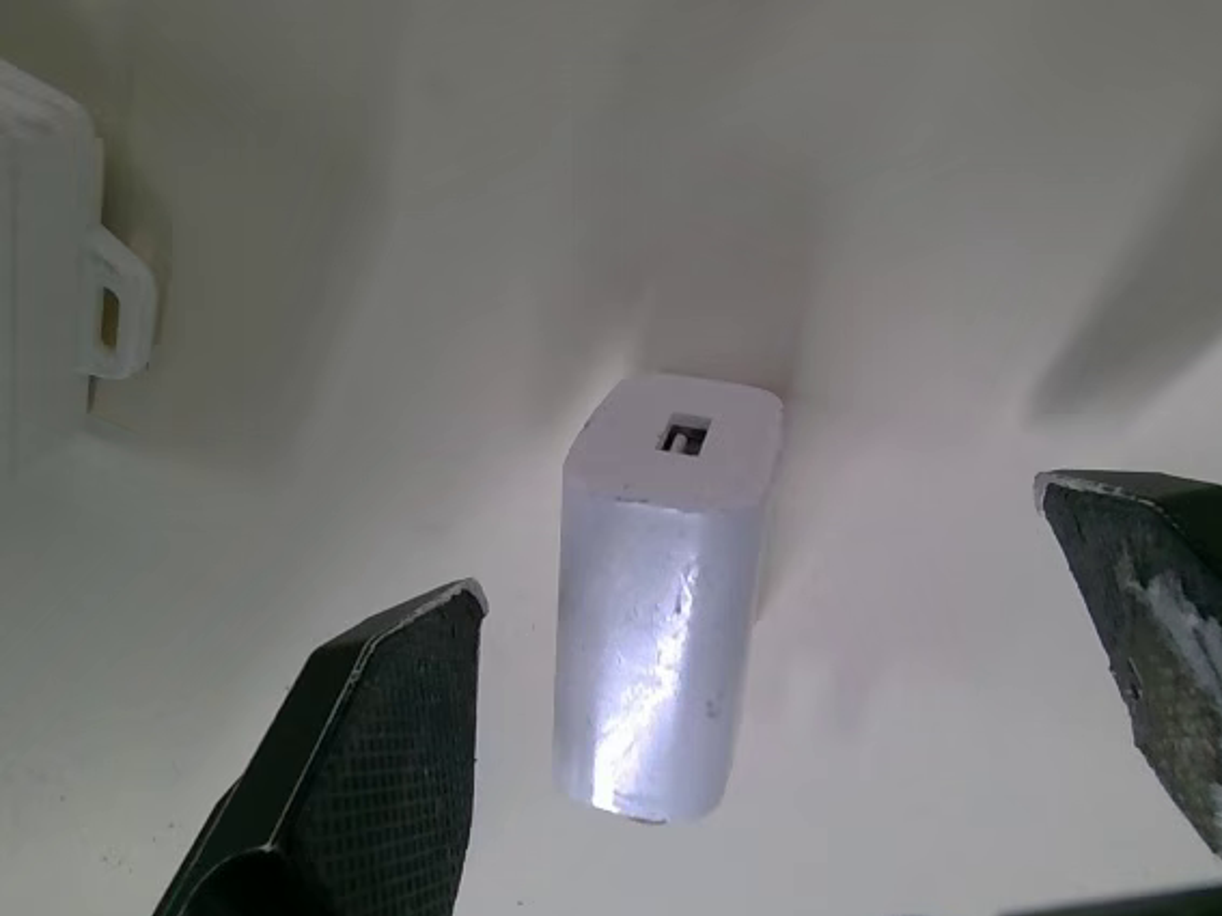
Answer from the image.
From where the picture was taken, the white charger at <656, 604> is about 0.10 meters away.
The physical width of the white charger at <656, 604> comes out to 0.02 meters.
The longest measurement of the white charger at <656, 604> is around 0.06 meters.
